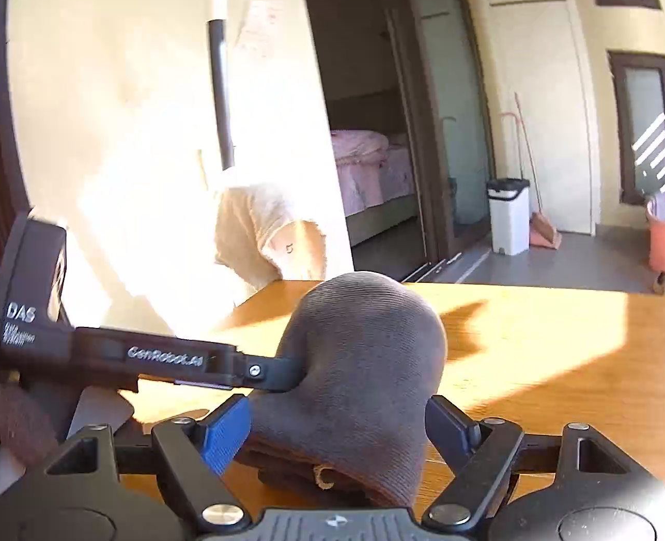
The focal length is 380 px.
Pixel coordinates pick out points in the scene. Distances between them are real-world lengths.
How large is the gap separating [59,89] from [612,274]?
2050 mm

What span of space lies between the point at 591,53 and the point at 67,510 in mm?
2562

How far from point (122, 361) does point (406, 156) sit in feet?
7.564

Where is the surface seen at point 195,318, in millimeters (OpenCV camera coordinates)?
(-274, 91, 738)

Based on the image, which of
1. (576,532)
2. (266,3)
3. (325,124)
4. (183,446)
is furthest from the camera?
(325,124)

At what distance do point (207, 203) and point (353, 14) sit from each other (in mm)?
1386

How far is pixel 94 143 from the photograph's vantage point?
55.3cm

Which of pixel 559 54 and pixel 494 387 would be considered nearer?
pixel 494 387

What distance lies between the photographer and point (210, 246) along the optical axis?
75.4 cm

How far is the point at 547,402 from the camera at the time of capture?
228 mm

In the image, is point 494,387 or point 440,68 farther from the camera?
point 440,68

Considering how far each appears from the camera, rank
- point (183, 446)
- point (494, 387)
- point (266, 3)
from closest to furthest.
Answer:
1. point (183, 446)
2. point (494, 387)
3. point (266, 3)

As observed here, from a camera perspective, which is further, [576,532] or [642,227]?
[642,227]

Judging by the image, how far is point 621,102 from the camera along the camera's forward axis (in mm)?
1619

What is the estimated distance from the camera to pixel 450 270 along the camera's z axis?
5.750 feet

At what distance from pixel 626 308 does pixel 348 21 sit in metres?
1.775

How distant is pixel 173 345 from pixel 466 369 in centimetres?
22.2

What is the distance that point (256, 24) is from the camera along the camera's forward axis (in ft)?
1.548

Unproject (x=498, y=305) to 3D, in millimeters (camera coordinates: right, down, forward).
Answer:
(170, 33, 372)

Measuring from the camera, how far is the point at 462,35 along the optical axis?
6.457 ft

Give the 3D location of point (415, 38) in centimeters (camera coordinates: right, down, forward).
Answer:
(35.3, -103.1, 145.9)

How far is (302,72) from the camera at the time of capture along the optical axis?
2.949 ft

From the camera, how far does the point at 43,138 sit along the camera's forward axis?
47.9 centimetres
